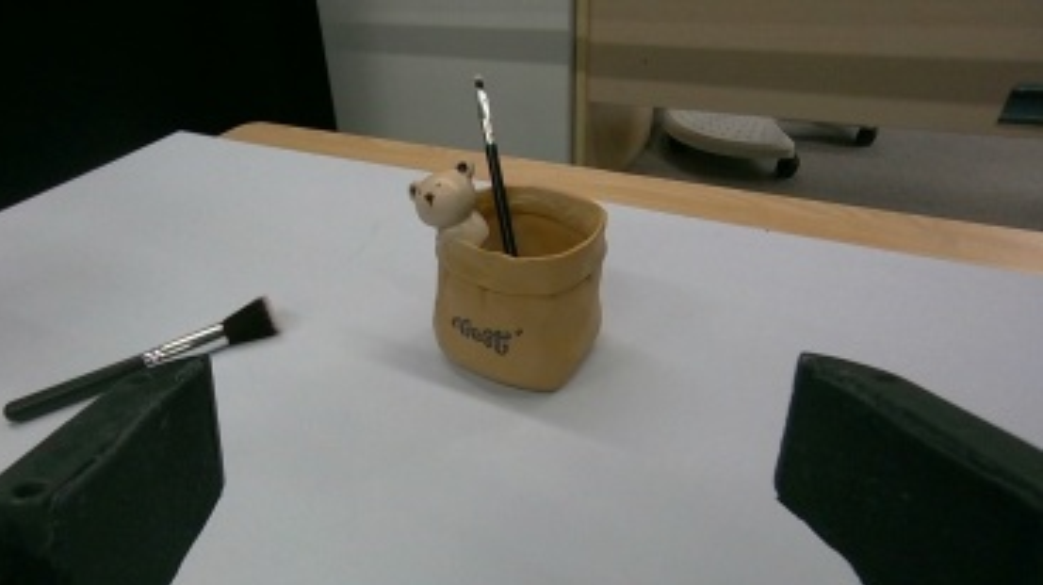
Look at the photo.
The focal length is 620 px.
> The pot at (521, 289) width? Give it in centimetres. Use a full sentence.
In reality, the pot at (521, 289) is 7.2cm wide.
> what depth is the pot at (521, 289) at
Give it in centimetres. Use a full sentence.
From where the picture was taken, the pot at (521, 289) is about 26.2cm away.
